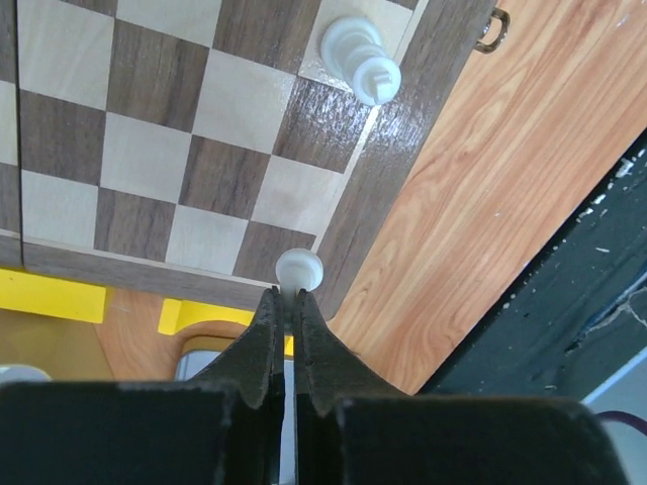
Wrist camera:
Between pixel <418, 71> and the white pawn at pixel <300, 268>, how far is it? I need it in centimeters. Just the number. 8.1
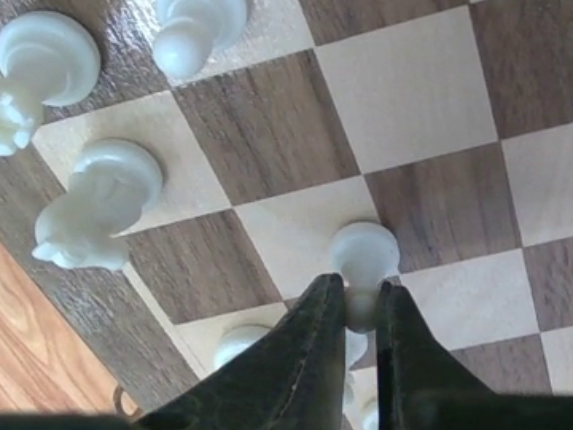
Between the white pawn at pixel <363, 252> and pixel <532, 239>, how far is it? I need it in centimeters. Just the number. 3.9
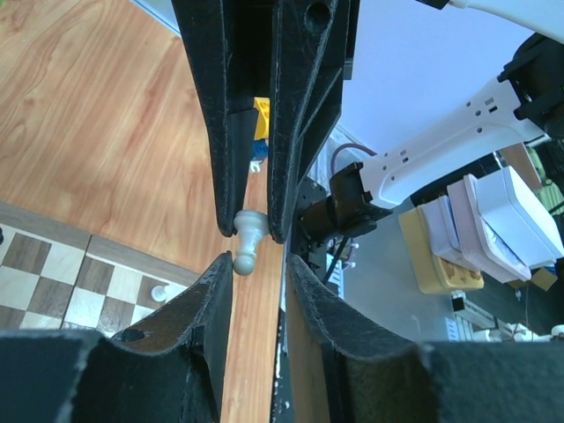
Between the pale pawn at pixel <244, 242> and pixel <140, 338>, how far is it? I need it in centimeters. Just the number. 8.0
